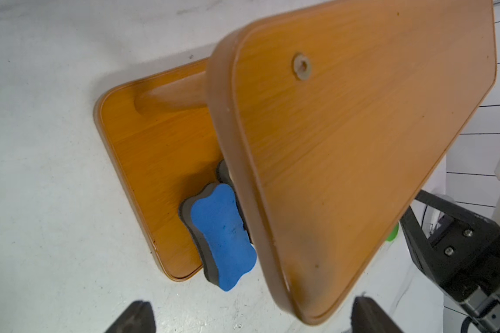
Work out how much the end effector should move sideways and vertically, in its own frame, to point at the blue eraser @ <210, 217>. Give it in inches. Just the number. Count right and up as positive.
[-0.9, -1.9]

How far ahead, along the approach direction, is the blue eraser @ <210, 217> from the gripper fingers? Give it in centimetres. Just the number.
9.9

